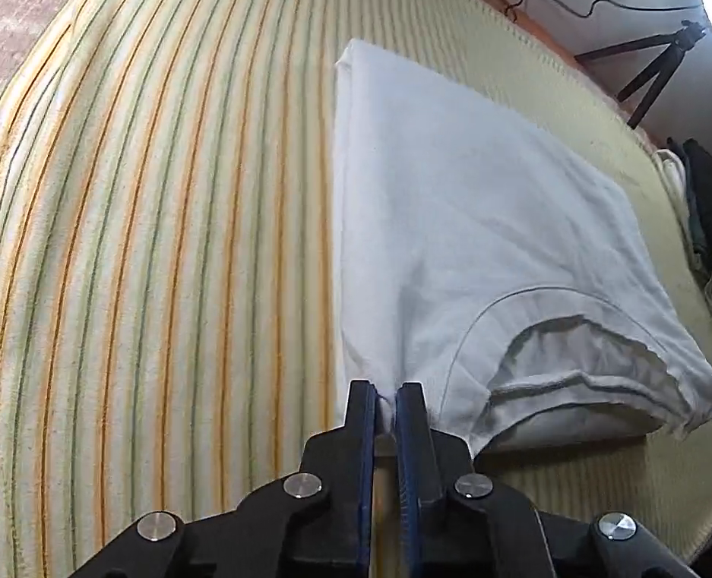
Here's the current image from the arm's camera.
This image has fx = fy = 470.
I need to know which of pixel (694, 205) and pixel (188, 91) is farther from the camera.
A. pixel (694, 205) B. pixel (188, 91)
A
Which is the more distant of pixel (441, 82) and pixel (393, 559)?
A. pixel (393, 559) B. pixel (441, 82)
B
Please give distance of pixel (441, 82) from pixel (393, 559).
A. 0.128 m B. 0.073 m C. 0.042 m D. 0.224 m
D
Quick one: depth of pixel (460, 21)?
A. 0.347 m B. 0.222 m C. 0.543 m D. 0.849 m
A
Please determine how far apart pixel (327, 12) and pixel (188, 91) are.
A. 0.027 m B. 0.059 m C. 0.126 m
C
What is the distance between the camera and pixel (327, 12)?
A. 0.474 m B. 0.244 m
B
